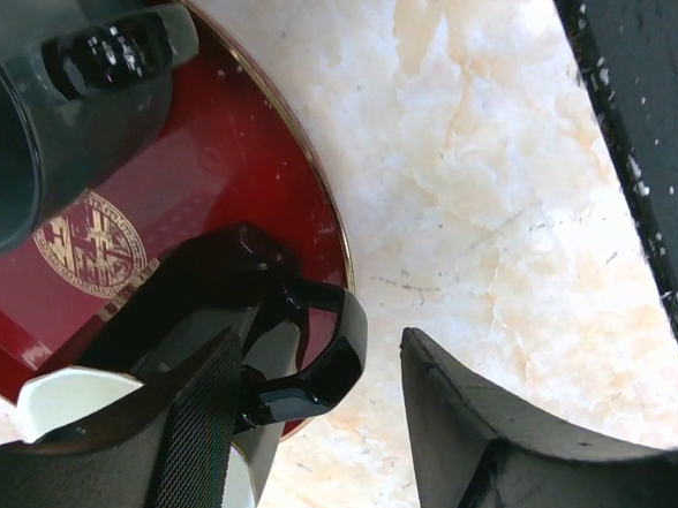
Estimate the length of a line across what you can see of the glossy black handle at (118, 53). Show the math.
True span ≈ 4.0 cm
Edge pixels: (48, 76), (195, 29)
Span in the image = √((195 − 48)² + (76 − 29)²) = 154 px
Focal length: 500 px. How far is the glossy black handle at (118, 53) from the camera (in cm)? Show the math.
Distance from the camera = focal length × true span / span in the image = 500 × 4.0 / 154 = 13.0 cm
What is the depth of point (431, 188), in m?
0.207
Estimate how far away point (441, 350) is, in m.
0.124
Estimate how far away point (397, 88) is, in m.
0.188
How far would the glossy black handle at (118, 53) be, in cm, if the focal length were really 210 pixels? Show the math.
Distance from the camera = focal length × true span / span in the image = 210 × 4.0 / 154 = 5.5 cm
